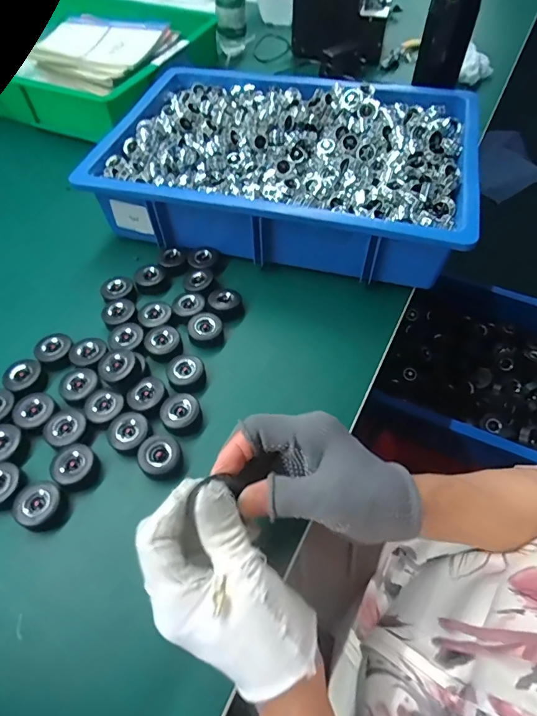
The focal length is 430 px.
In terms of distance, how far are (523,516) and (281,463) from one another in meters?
0.21

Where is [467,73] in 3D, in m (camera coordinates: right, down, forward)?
(0.350, -0.502, 0.758)

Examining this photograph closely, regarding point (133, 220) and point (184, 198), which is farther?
point (133, 220)

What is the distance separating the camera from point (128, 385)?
41.6cm

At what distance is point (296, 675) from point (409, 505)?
120 millimetres

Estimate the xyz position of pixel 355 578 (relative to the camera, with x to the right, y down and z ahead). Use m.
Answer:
(0.088, 0.223, 0.434)

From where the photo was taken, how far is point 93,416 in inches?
15.65

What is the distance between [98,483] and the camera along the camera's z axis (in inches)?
15.03

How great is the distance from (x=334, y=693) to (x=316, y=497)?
222 mm

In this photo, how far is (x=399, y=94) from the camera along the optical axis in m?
0.57

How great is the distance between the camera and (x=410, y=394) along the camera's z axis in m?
0.68

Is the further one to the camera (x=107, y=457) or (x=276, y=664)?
(x=107, y=457)

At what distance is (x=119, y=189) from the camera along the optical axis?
472 mm

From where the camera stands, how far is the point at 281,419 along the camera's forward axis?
29.9 cm

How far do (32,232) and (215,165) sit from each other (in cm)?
25.7

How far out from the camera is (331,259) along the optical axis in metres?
0.49

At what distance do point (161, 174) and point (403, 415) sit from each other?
447 millimetres

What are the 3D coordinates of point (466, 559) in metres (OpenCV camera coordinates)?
(0.170, 0.174, 0.370)

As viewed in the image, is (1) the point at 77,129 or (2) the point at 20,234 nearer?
(2) the point at 20,234

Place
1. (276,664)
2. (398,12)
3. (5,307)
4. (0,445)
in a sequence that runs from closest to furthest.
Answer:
(276,664)
(0,445)
(5,307)
(398,12)

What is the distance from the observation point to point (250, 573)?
0.800ft

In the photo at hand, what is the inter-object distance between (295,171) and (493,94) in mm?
502

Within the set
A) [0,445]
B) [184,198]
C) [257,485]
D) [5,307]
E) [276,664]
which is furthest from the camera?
[5,307]
